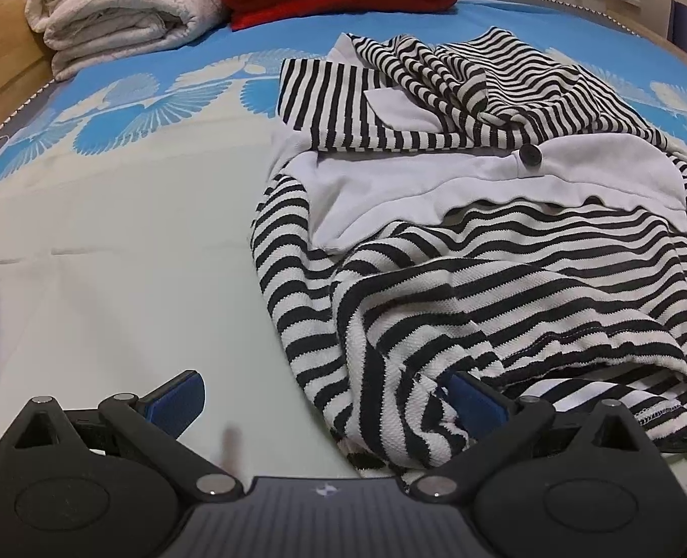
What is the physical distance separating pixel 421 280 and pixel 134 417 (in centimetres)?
15.7

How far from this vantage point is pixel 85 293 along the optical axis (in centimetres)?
26.4

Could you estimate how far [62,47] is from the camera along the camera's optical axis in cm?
69.6

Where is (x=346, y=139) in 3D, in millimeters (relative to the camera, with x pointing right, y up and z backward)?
(4, 128, -332)

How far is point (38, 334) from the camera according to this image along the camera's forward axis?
240 millimetres

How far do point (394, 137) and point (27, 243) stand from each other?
42.3 centimetres

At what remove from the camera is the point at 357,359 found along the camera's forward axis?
0.571 feet

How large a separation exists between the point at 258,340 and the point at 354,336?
0.07 meters

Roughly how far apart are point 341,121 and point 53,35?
102.3 centimetres

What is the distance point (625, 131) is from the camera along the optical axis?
0.32 meters

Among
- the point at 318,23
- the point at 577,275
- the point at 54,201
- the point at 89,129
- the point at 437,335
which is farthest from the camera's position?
the point at 318,23

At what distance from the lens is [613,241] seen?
0.26m

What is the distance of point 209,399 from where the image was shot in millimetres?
203

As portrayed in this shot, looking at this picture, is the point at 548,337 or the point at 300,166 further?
the point at 300,166

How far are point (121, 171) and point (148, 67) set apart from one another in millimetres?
481

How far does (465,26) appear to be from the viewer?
0.68 meters

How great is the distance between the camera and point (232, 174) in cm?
34.3

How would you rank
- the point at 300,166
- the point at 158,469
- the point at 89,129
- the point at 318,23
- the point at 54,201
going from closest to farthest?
the point at 158,469 → the point at 300,166 → the point at 54,201 → the point at 89,129 → the point at 318,23

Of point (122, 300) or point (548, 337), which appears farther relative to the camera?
point (122, 300)

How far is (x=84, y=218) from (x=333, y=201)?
27.1 cm

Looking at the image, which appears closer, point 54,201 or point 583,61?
point 54,201

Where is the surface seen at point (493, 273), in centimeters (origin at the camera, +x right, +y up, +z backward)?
(9.1, 0.4, -21.7)

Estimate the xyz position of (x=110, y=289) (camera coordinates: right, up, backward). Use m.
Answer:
(-0.189, -0.008, -0.264)
